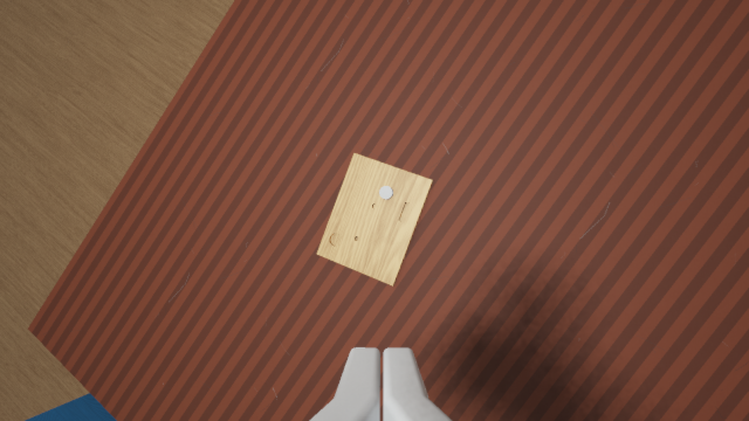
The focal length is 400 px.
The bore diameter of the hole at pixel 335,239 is 1.5 centimeters.
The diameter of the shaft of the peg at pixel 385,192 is 1.5 centimeters.
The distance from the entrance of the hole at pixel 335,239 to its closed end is 0.5 centimeters.
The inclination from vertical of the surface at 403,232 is 90 degrees.
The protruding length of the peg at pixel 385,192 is 0.7 centimeters.
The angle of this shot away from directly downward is 13 degrees.
